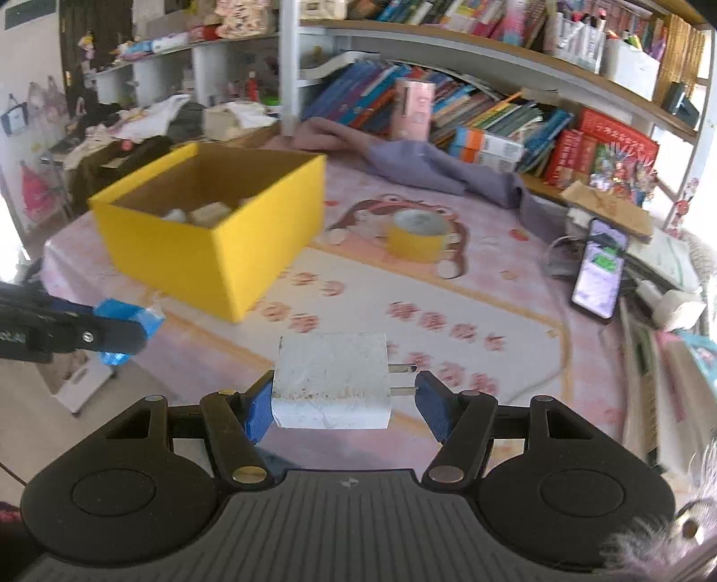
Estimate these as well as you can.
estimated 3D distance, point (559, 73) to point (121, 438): 0.833 m
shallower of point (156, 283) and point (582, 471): Point (582, 471)
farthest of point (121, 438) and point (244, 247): Point (244, 247)
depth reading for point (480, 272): 0.432 m
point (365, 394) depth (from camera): 0.117 m
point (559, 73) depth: 0.482 m
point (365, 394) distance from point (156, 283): 0.345 m
